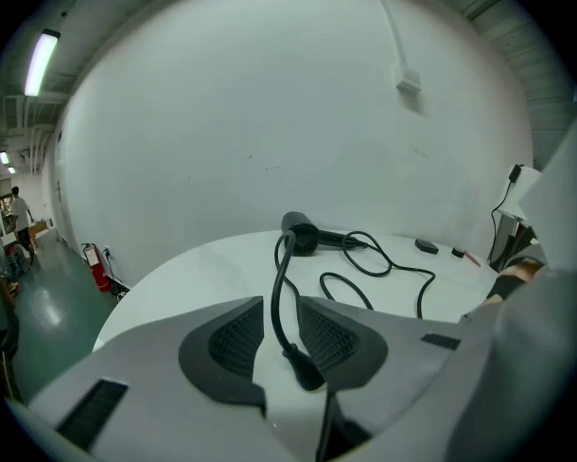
the depth at the point at <217, 261> in cm? Number only.
Answer:
24.9
The hair dryer located at <300, 234> is how far from the camera in cm? Number only.
Answer:
27.0
Judging by depth only, is the point at <206, 326> nearer to the viewer than the point at <282, 211>? Answer yes or no.
Answer:
Yes
what is distance of the point at <271, 111> to the camera
I need it in cm. Number only.
Answer:
36.2
